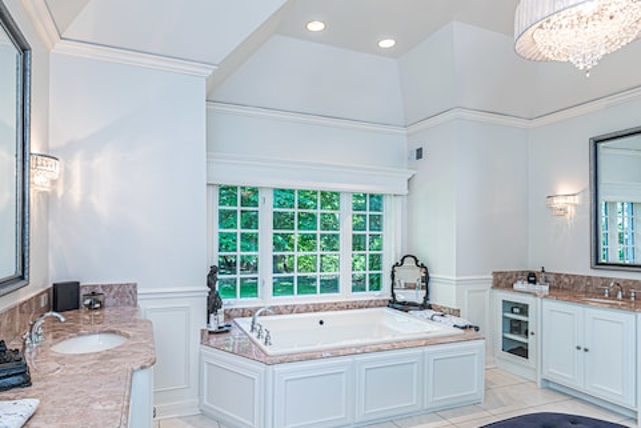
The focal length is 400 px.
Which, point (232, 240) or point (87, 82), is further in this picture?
point (232, 240)

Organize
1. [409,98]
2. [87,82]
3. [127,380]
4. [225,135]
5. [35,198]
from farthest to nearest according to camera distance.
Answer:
1. [409,98]
2. [225,135]
3. [87,82]
4. [35,198]
5. [127,380]

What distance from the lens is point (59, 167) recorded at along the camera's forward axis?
2705mm

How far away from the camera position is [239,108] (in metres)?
4.06

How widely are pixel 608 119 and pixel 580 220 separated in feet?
3.45

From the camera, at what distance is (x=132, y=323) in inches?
95.0

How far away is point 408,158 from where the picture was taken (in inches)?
199

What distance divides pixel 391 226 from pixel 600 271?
218 cm

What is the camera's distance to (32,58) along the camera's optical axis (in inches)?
95.2

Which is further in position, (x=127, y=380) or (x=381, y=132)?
(x=381, y=132)

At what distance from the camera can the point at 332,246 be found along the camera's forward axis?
4664 mm

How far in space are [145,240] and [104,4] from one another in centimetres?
172

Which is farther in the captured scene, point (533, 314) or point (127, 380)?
point (533, 314)

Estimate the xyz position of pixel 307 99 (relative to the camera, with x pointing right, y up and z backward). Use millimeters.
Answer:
(-156, 1241, -4379)

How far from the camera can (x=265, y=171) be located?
412cm

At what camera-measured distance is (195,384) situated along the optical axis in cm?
319

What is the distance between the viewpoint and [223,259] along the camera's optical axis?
4.05 meters

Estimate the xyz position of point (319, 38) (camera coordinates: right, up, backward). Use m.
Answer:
(-0.02, 1.73, -4.00)

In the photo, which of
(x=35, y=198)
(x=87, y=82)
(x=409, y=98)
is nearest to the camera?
(x=35, y=198)

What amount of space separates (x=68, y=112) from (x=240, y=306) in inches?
90.7

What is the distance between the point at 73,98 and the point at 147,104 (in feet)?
1.69

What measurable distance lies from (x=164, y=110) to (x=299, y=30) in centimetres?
152

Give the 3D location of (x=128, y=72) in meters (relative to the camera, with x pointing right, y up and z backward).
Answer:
(-1.52, 1.11, -3.12)
